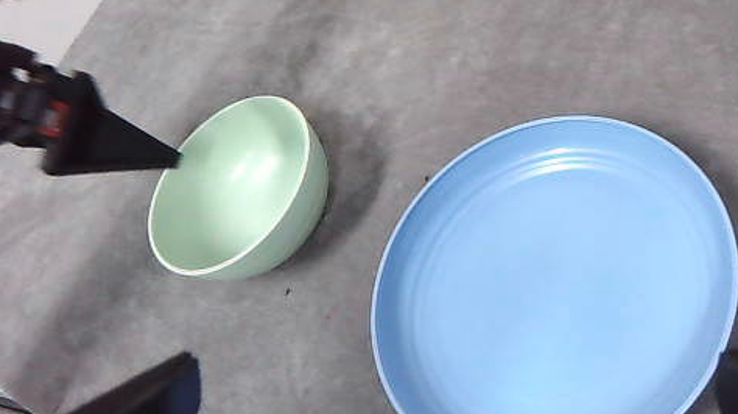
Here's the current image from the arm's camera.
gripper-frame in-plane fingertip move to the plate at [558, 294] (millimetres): right: 53; down: 109
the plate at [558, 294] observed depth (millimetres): 377
